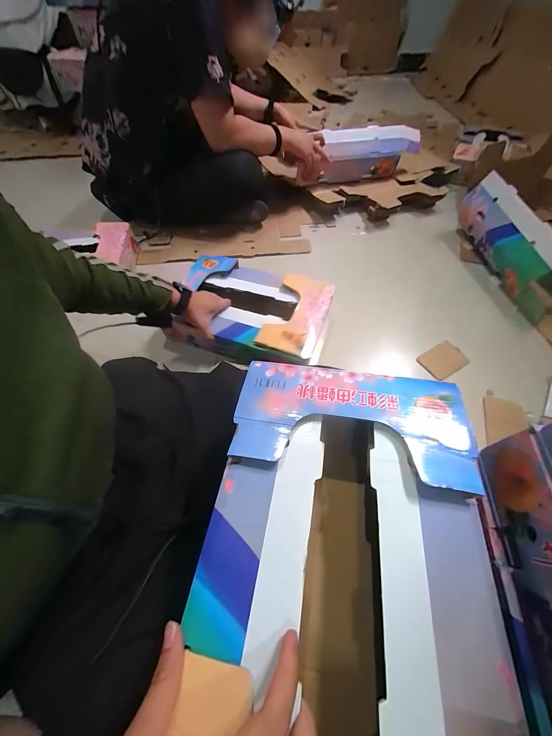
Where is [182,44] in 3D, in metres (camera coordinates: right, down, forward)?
(-0.218, -0.755, 0.623)

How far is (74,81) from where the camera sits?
3.292 ft

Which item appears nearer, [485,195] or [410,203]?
[485,195]

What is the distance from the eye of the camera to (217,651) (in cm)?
20.0

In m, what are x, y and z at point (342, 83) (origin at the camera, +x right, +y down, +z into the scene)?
(0.421, -1.809, 1.702)

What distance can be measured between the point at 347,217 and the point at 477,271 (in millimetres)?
483

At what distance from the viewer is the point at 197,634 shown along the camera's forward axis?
20.7cm

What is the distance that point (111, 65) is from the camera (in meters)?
0.71

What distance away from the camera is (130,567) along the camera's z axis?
309mm

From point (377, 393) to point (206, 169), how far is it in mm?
981

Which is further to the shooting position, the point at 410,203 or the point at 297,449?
the point at 410,203

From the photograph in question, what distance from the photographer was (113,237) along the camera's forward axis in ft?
2.75

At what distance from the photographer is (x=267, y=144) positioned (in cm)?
79.4

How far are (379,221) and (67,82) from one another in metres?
1.30

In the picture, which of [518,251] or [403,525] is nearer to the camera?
[403,525]

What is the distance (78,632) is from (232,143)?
1052 millimetres

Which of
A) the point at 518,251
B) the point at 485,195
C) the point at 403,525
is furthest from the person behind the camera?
the point at 485,195

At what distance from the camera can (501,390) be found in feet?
2.35

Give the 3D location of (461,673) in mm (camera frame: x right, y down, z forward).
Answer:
(131, 217, 190)

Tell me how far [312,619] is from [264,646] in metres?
0.10

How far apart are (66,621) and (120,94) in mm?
1179

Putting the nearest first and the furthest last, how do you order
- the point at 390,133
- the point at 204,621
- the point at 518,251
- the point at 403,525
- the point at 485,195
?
1. the point at 204,621
2. the point at 403,525
3. the point at 518,251
4. the point at 485,195
5. the point at 390,133

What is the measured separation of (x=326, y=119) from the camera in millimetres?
1491
